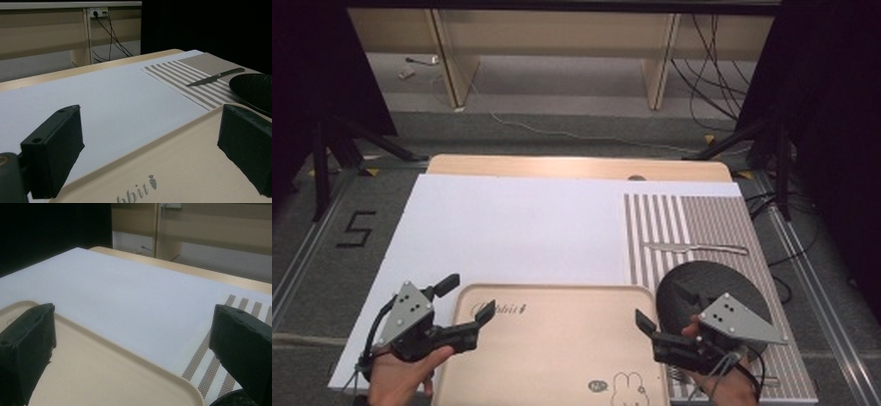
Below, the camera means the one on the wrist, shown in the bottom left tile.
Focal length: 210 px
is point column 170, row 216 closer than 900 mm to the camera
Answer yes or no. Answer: No.
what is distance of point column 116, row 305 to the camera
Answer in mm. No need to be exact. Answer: Approximately 412 mm.
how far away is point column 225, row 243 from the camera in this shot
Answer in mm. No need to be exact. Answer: 1537 mm from the camera.
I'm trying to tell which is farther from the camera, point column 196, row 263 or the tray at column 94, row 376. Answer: It would be point column 196, row 263.
